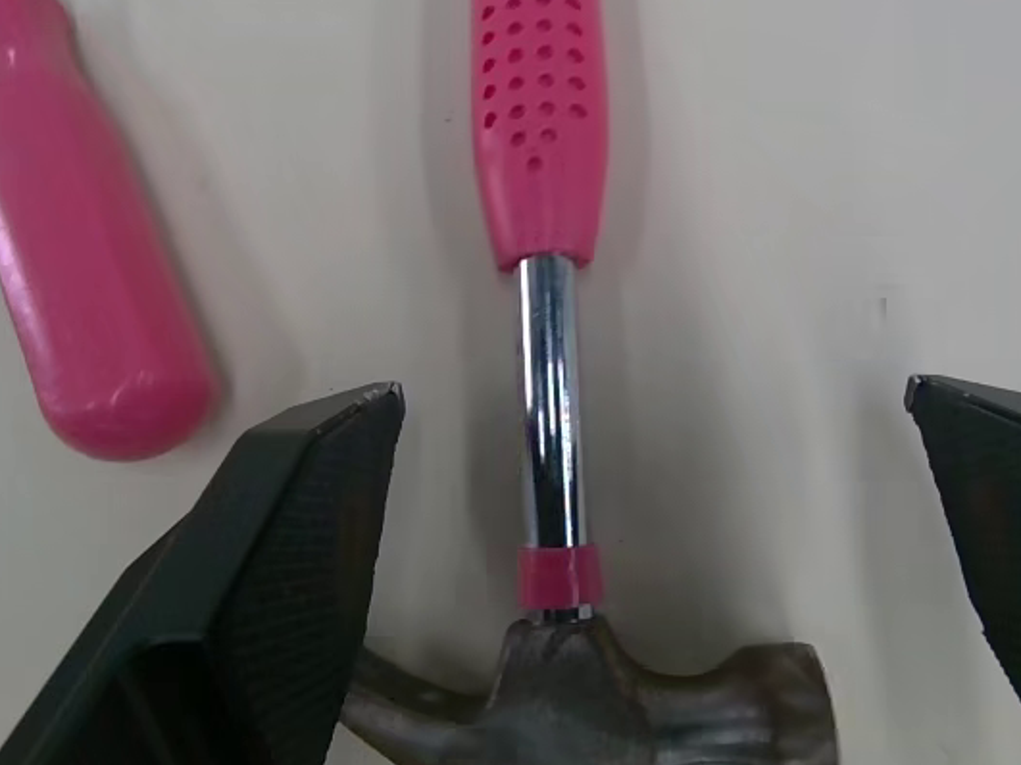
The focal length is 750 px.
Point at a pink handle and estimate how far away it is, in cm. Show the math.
Position in the image: (537, 45)
Endpoints: (473, 68), (604, 68)
Apparent span = 604 − 473 = 131 px
Real span ≈ 2.0 cm
Depth = focal length × real span / apparent span = 750 × 2.0 / 131 = 11.5 cm
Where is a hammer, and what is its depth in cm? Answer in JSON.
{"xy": [572, 717], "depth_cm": 8.7}
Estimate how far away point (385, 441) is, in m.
0.093
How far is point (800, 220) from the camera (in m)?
0.126
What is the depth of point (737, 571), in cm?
11.1
